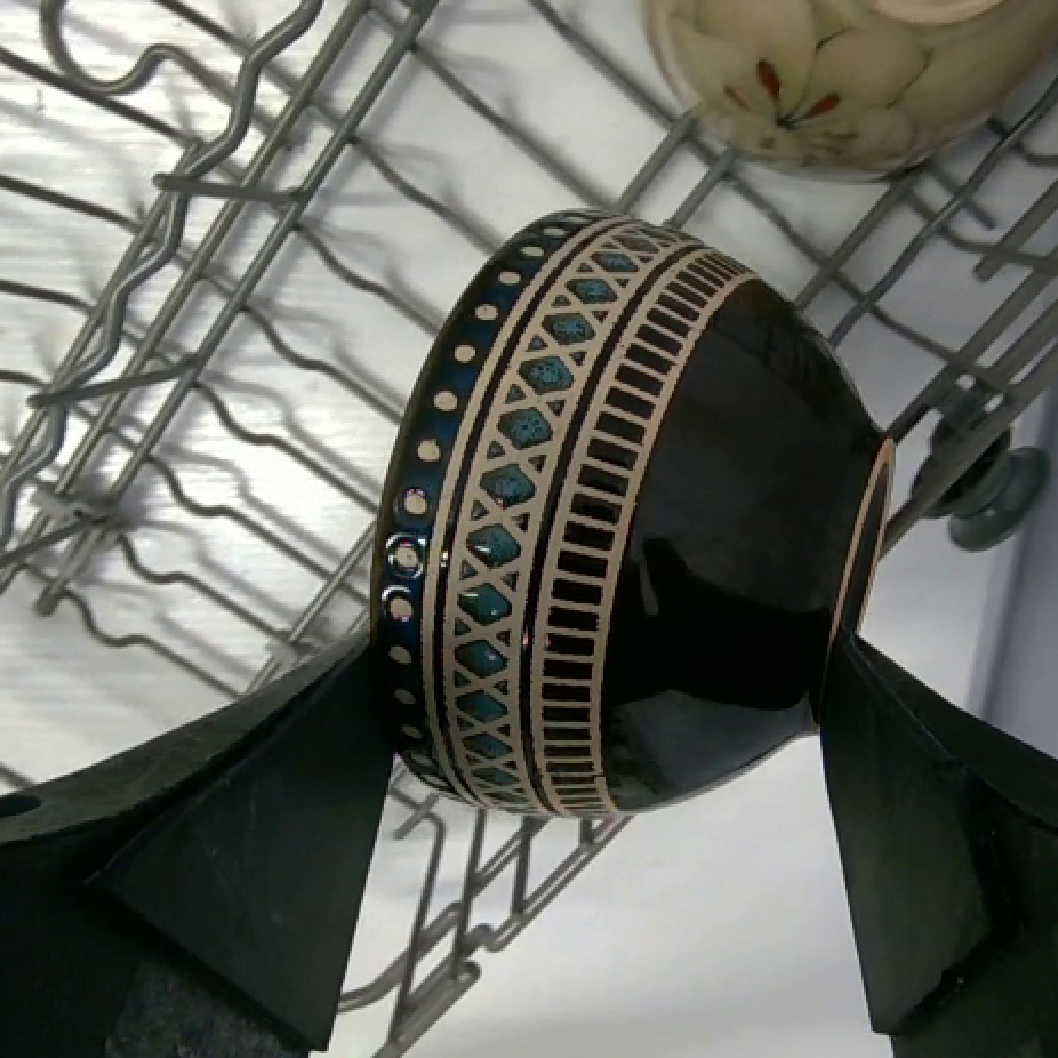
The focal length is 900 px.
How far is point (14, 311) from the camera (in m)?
0.259
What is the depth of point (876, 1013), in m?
0.111
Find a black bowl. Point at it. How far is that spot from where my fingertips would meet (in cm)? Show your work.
Where the fingertips would meet: at (607, 646), depth ≈ 14.9 cm
Black bowl: at (638, 487), depth ≈ 11.5 cm
Ahead = object depth - fingertip depth = 11.5 - 14.9 = -3.4 cm
Right of the fingertips ≈ 0.5 cm
Down from the fingertips ≈ -2.4 cm
Total distance = √(ahead² + right² + down²) = √((-3.4)² + 0.5² + (-2.4)²) = 4.2 cm
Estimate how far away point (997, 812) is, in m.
0.076
